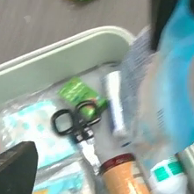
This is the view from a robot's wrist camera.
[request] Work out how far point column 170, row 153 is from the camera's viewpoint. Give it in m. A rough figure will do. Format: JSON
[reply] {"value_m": 0.15}
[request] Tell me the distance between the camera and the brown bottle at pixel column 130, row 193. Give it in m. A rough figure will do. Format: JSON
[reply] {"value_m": 0.37}
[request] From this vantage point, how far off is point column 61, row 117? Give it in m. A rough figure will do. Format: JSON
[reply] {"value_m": 0.44}
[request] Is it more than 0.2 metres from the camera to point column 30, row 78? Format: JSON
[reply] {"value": true}
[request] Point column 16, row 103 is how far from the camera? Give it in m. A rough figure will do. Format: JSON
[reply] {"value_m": 0.47}
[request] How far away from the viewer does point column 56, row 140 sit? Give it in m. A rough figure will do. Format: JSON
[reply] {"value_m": 0.43}
